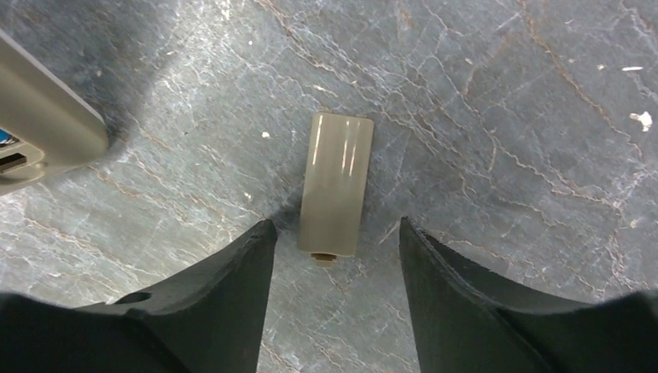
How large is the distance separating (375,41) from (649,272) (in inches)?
6.54

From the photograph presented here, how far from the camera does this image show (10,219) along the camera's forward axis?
0.150 m

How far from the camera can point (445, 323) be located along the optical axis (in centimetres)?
8.5

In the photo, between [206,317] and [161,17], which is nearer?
[206,317]

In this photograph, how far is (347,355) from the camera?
6.84 inches

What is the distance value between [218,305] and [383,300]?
10.0cm

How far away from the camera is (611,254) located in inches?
6.45

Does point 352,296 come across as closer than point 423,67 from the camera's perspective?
No

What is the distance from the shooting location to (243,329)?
0.337ft

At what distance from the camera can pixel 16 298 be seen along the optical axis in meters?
0.036

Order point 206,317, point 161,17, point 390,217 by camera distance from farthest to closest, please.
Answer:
point 390,217 > point 161,17 > point 206,317

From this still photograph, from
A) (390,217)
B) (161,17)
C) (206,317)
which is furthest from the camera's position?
(390,217)

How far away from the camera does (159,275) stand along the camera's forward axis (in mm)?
159

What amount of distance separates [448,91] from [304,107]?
0.056m

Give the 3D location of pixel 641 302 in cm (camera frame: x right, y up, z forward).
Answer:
(2.9, -1.1, 3.4)

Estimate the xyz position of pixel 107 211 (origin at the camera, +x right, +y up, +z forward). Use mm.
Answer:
(-89, -10, 150)

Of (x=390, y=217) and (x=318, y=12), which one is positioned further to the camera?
(x=390, y=217)

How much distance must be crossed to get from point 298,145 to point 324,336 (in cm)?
8.9

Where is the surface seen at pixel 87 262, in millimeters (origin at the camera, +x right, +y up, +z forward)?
(-101, -32, 156)

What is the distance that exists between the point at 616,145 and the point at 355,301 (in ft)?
0.425

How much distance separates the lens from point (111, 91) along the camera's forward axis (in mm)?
137

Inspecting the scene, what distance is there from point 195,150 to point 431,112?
0.306 feet

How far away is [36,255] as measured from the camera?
154mm
